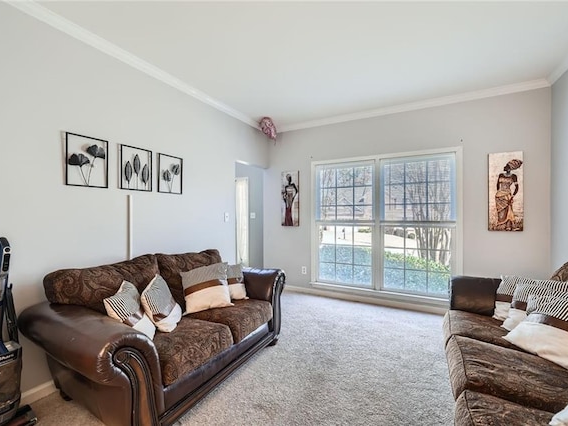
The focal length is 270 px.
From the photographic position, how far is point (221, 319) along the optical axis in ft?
6.88

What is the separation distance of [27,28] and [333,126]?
11.3ft

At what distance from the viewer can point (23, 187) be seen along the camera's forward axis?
1.76 meters

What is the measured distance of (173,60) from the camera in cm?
251

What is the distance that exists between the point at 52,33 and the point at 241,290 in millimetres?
2510

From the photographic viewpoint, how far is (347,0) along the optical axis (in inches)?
73.3

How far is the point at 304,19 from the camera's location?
2.03 meters

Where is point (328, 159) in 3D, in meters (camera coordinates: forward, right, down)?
(4.19, 0.67, -0.82)

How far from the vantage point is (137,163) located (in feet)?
8.18

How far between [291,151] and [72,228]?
3.20m

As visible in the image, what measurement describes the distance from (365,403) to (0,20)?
344cm

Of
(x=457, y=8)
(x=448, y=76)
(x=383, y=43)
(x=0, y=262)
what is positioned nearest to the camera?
(x=0, y=262)

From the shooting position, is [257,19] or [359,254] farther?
[359,254]

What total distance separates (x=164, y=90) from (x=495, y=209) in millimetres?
3932

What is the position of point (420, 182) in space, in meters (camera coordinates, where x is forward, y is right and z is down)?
(3.69, 1.80, -0.41)

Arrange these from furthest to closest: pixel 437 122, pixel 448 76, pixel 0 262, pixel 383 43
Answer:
pixel 437 122, pixel 448 76, pixel 383 43, pixel 0 262

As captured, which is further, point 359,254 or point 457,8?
point 359,254

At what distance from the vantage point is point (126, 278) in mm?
1994

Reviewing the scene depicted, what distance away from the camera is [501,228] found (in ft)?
10.6

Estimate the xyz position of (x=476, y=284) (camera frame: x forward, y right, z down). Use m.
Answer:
(2.36, 1.62, 0.60)

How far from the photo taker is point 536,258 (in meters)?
3.13

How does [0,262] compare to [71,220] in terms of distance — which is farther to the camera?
[71,220]

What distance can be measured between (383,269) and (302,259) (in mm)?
1218
